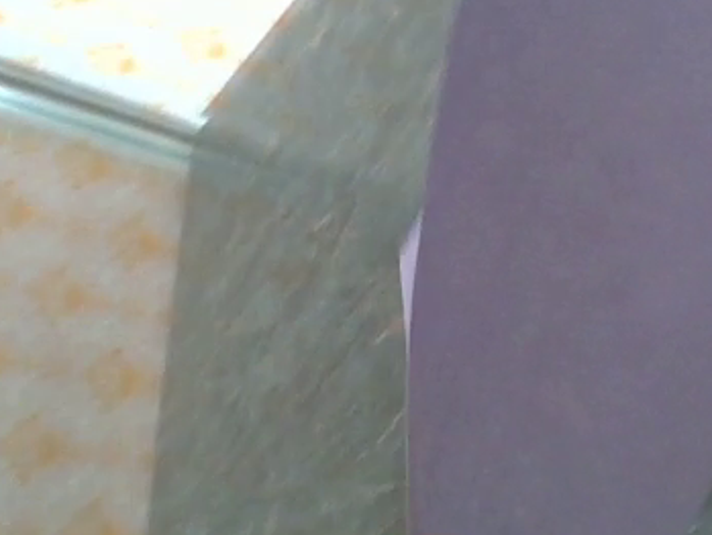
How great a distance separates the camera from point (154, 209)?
84.9 centimetres

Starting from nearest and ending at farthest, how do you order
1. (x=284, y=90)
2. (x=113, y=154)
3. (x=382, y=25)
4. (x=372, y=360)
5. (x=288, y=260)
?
(x=372, y=360) → (x=382, y=25) → (x=288, y=260) → (x=284, y=90) → (x=113, y=154)

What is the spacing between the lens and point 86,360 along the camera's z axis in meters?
0.76

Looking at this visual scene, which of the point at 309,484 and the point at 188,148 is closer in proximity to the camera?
the point at 309,484

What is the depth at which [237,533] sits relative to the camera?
0.53 m

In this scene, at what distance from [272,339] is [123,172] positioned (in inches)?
14.80

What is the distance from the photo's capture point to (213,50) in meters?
0.76

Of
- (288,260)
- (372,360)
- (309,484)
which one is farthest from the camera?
(288,260)

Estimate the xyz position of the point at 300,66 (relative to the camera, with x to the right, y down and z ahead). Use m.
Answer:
(-0.042, -0.156, 0.628)

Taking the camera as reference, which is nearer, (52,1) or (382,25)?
(382,25)

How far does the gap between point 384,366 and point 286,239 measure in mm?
180

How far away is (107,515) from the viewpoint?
716 millimetres

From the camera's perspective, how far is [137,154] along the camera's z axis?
852 mm

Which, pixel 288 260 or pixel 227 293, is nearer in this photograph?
pixel 288 260

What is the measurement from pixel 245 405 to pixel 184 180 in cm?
38.4

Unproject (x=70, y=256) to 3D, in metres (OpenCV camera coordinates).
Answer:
(-0.273, -0.010, 0.787)

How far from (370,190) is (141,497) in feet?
1.36

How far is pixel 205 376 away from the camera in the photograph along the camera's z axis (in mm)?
647

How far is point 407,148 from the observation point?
17.76 inches

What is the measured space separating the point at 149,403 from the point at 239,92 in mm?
303

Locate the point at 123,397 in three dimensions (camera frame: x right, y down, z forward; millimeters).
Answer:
(-216, 122, 763)

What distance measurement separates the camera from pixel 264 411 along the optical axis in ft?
1.75

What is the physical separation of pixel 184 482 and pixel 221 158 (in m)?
0.29
